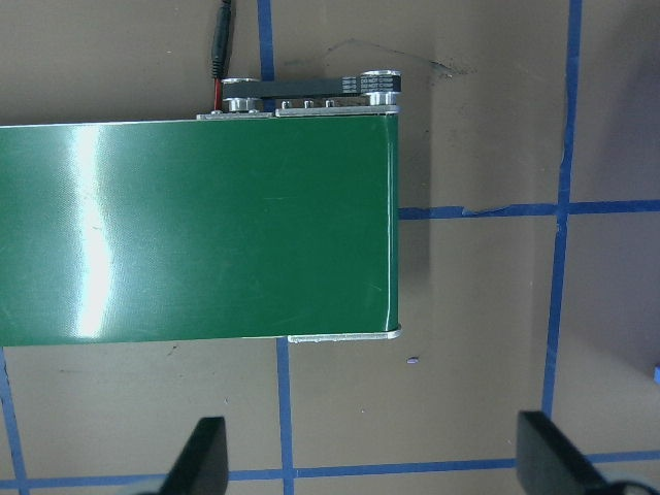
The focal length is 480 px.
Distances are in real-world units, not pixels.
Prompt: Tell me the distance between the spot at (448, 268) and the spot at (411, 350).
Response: It's about 78 millimetres.

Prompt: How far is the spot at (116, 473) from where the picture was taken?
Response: Looks like 432 millimetres.

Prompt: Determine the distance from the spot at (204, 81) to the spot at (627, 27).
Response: It's about 327 millimetres.

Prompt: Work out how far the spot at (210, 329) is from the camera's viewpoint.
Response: 332 millimetres, roughly.

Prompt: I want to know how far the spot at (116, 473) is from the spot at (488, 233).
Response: Approximately 394 millimetres.

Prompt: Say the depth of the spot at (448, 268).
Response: I'd estimate 401 millimetres.

